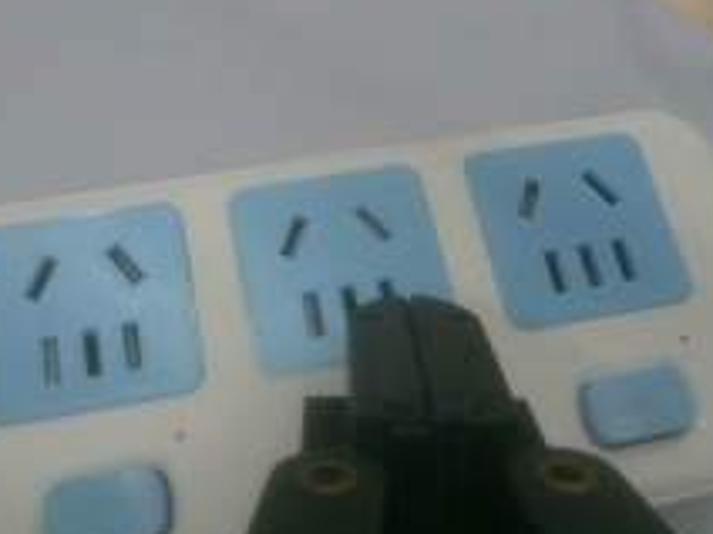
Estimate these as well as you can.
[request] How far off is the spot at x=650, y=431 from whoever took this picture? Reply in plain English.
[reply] Estimated at 114mm.
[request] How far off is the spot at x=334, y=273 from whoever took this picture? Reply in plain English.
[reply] Estimated at 122mm.
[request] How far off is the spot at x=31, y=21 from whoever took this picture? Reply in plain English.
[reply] Estimated at 174mm.
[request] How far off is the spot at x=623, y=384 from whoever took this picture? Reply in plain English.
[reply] Estimated at 117mm.
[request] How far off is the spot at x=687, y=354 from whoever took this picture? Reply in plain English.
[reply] Estimated at 121mm.
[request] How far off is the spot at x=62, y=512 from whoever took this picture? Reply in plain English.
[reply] Estimated at 103mm.
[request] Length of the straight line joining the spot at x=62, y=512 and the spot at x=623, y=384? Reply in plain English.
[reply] The distance is about 88mm.
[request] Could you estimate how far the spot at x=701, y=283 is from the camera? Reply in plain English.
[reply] The spot at x=701, y=283 sits about 127mm away.
